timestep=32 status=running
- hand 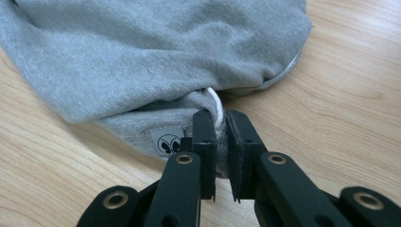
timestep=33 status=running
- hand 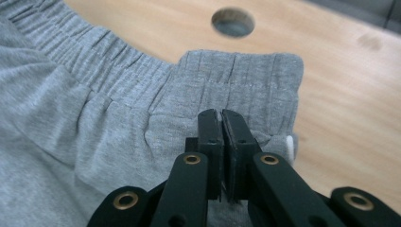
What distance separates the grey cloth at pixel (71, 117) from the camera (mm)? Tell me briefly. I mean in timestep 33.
About 156 mm.
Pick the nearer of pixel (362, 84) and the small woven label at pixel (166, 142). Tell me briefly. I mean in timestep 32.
The small woven label at pixel (166, 142) is closer to the camera.
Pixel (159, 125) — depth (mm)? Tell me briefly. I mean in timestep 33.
That's 148 mm.
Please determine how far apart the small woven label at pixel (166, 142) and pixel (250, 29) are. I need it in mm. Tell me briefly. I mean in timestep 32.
I get 101 mm.
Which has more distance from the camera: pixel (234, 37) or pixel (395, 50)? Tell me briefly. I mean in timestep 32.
Pixel (395, 50) is the more distant one.
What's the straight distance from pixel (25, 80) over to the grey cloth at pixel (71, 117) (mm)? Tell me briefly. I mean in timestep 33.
They're about 53 mm apart.
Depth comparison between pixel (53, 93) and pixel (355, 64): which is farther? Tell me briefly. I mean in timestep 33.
Farther: pixel (355, 64)
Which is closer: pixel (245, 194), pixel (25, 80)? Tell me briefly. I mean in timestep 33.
Pixel (245, 194), it seems.
